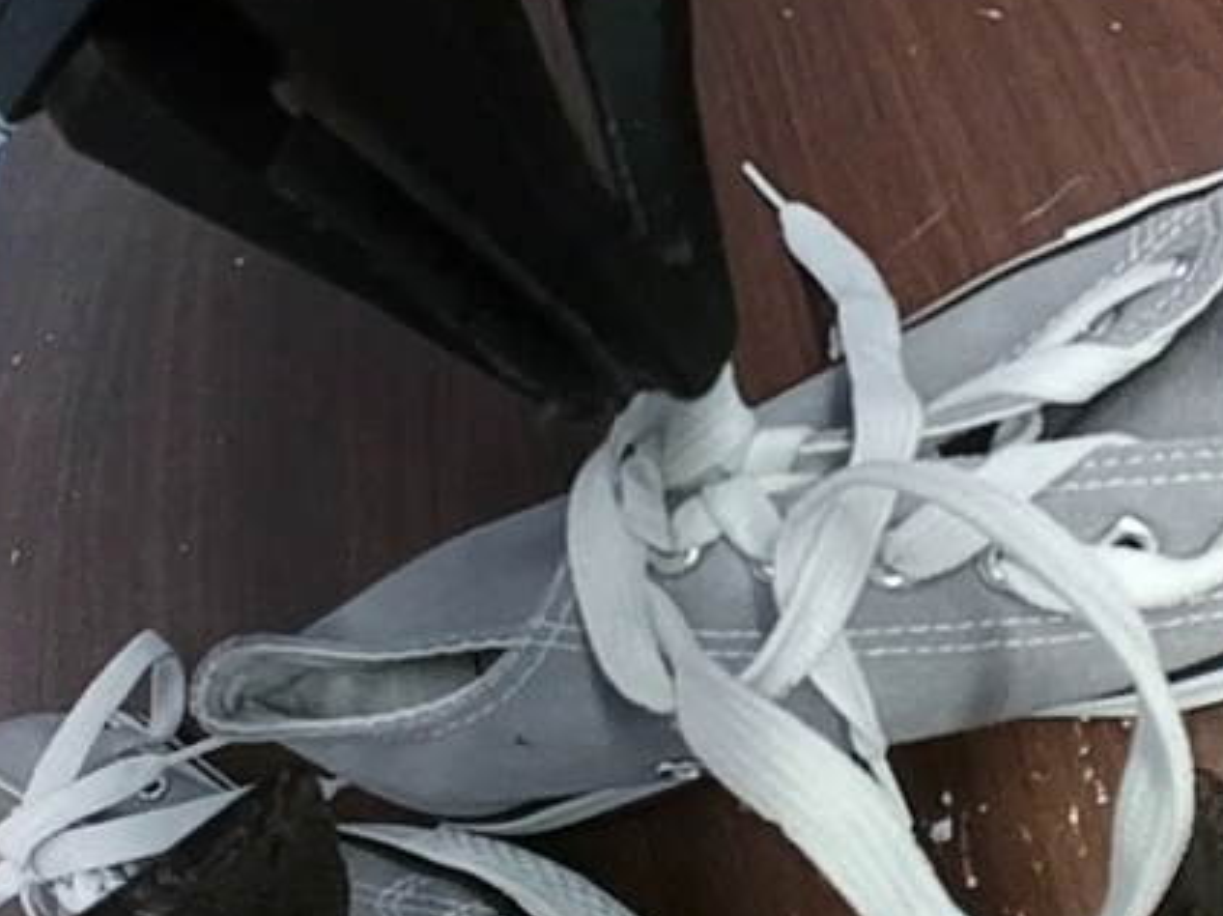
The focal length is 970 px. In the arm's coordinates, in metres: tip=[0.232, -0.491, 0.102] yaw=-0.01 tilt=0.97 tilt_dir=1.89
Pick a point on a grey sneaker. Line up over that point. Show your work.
Grey sneaker: pixel (73, 798)
Where the gripper would land: (942, 815)
Error right in the image ~ -0.167 m
Error up in the image ~ -0.013 m
Image right, in the arm's axes = (cos(yaw), sin(yaw)) = (cos(-0.01), sin(-0.01)) = (1.000, -0.010)
Image up, in the arm's axes = (-sin(yaw), cos(yaw)) = (0.010, 1.000)
Move = error right * image right + error up * image up = -0.167 * (1.000, -0.010) + (-0.013) * (0.010, 1.000) = (-0.167, -0.011) m
New position = tip + move = (0.232, -0.491) + (-0.167, -0.011) = (0.065, -0.502) m
Distance to move = sqrt((-0.167)**2 + (-0.011)**2) = 0.167 m
Lined up before the move (within 0.02 m)? 0.167 >= 0.02, so no
